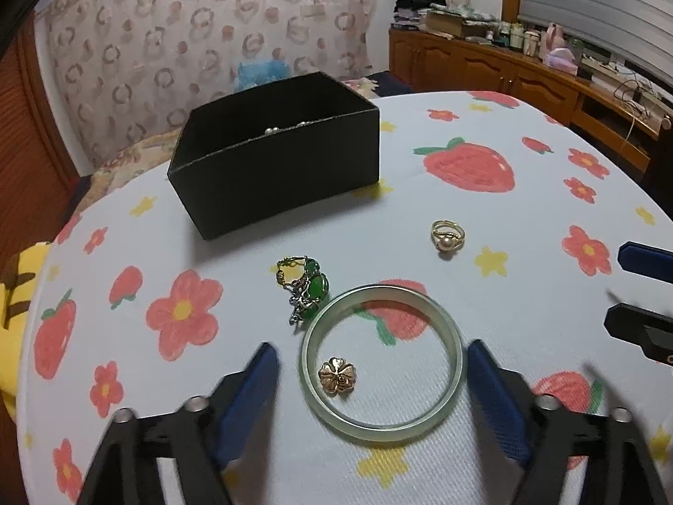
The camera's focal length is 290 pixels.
Q1. Find the black open box and give the pixel.
A1. (x=280, y=158)

Q2. Find the depth of the green-stone pendant. Answer in m.
A2. 0.136 meters from the camera.

Q3. Do you have the gold flower charm in sight? Answer yes or no.
A3. Yes

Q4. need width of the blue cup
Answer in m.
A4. I can't tell, because I don't see any blue cup.

